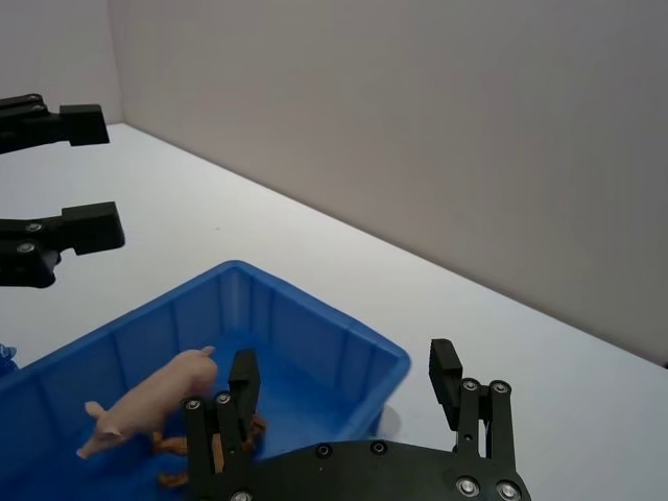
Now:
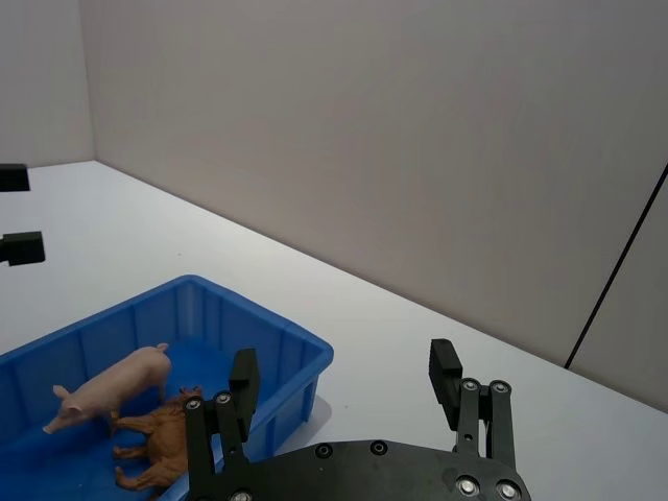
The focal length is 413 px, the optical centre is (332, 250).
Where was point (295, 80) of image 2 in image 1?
[347, 25]
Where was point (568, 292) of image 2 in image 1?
out of view
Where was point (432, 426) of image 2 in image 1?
[522, 442]
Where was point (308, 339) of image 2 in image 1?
[379, 344]
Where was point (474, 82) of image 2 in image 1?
[582, 16]
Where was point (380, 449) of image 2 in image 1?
on the gripper
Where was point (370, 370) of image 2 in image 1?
hidden
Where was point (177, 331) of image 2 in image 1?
[222, 324]
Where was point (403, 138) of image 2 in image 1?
[480, 92]
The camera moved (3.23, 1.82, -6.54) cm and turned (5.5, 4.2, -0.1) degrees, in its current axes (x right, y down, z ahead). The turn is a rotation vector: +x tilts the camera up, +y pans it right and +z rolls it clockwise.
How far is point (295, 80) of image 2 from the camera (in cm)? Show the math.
In image 1: (347, 25)
Lens distortion: small
Corrected for the turn = (347, 25) rotated by (-5.5, -4.2, 0.1) degrees = (317, 74)
Disparity in x = 317 - 295 = 22 px
Pixels from centre = 317 - 332 = -15 px
Depth = (focal length * move right - pixels from centre * move ahead) / disparity = (413 * 3.23 - (-15) * (-6.54)) / 22 = (1333.99 - 98.1) / 22 = 1235.89 / 22 = 56.2 cm
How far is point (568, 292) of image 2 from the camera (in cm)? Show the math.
In image 1: out of view, so can't triangulate
Depth by eye ≈ 45.8 cm
